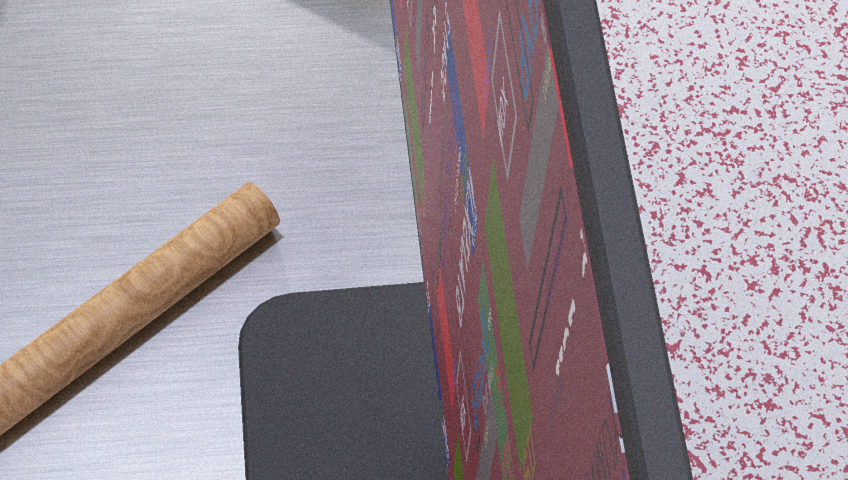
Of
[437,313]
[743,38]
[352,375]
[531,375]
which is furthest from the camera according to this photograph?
[743,38]

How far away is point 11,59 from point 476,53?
45.6cm

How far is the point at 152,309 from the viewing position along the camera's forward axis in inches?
27.79

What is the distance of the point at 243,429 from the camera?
0.688 m

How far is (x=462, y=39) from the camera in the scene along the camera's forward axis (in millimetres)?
425

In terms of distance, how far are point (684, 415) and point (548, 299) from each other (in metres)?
0.414

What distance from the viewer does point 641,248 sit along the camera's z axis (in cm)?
25.6

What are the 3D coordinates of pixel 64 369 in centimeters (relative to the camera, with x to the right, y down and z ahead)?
(-15.8, 5.7, 68.7)

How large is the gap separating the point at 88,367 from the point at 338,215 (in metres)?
0.140

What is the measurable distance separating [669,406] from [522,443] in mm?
128

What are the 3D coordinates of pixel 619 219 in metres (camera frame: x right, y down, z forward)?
(0.032, -0.003, 0.259)

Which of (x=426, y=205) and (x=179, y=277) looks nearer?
(x=426, y=205)

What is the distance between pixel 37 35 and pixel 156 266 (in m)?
0.167

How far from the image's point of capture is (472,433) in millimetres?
484

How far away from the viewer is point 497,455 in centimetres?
42.1

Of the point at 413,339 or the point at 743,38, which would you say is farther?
the point at 743,38

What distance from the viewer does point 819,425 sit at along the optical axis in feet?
2.322

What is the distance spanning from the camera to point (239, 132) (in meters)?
0.774

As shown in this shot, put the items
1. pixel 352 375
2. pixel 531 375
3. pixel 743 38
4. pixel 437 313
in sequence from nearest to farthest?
pixel 531 375 < pixel 437 313 < pixel 352 375 < pixel 743 38

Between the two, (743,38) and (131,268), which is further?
(743,38)

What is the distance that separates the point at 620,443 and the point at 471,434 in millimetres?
241

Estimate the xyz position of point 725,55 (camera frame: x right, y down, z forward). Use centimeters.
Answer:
(15.6, -9.5, 80.7)

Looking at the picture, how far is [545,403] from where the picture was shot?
0.326m
